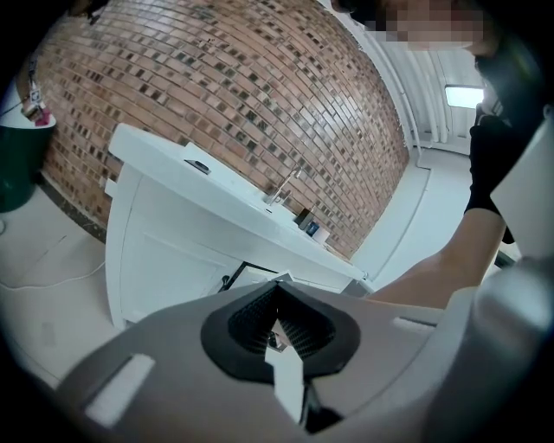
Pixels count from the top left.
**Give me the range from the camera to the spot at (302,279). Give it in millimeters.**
446 mm

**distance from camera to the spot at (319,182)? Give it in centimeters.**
87.6 cm

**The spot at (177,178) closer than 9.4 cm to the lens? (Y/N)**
N

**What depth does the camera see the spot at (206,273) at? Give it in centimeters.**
30.0 cm

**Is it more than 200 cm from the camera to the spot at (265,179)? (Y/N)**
N

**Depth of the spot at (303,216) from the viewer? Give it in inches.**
32.6 in

